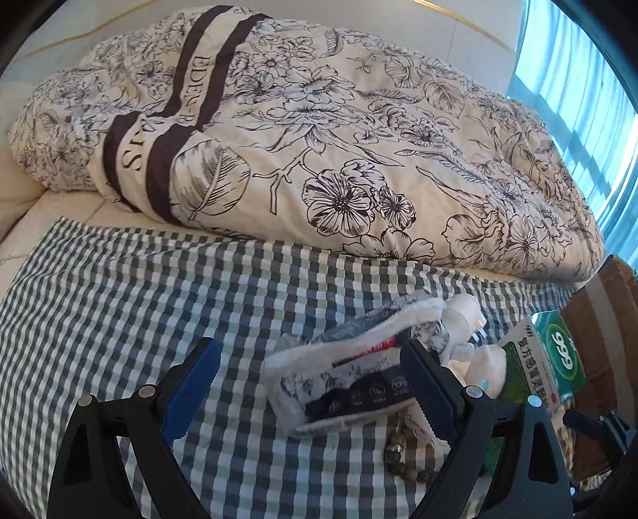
From where the picture was taken, the spot at pixel (120, 284) is about 8.0 inches away.
The front-to-back separation from the spot at pixel (303, 484) back to the spot at pixel (477, 204) is 4.4 inches.
The actual distance between the spot at pixel (305, 181) and the spot at pixel (363, 301) is close to 5.1 inches.
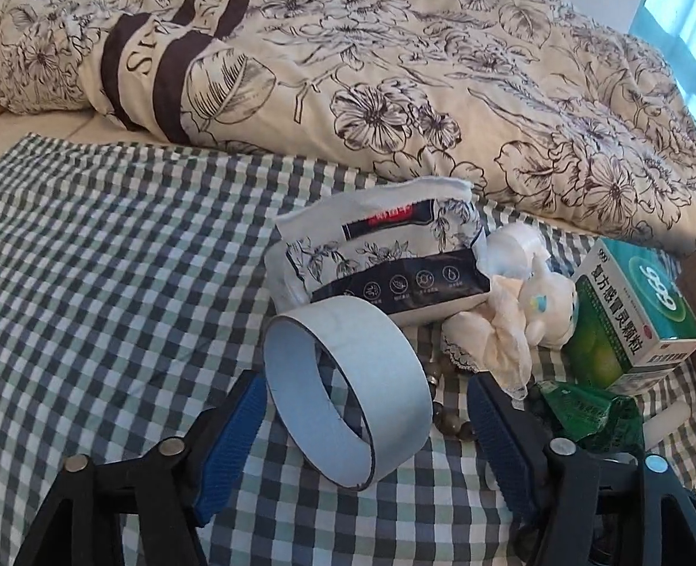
From where the picture was taken, the spot at pixel (279, 64) is about 11.4 inches away.
The front-to-back separation from the spot at pixel (351, 230) back to the spot at pixel (603, 99) is 8.1 inches.
The actual distance between the spot at pixel (568, 34) and the spot at pixel (279, 64) is close to 19.1 inches.
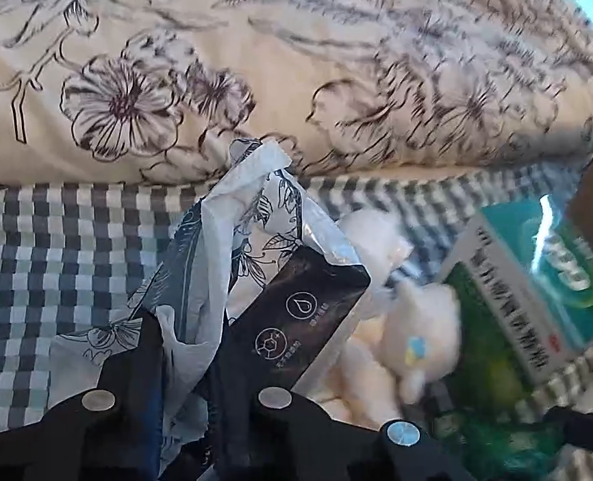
From where the picture was taken, the spot at pixel (109, 84) is about 8.7 inches away.
The front-to-back separation from the spot at pixel (535, 316) back to the spot at pixel (63, 85) is 1.6 inches.
The actual distance between the spot at pixel (535, 316) and the spot at pixel (515, 215) is close to 2.3 inches.
